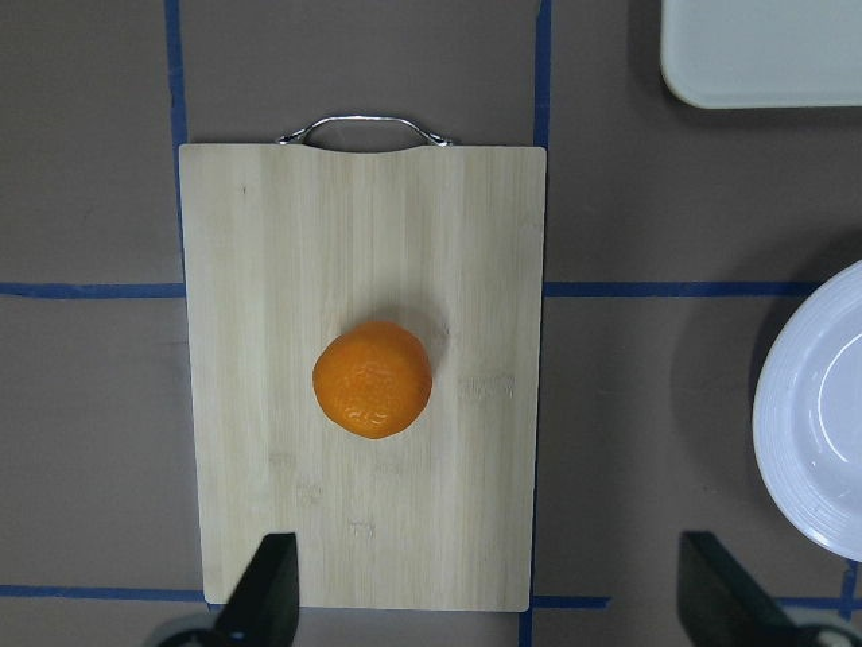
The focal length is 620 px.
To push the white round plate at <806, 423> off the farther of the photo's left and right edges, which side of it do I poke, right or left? Right.
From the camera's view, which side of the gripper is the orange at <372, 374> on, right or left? Left.
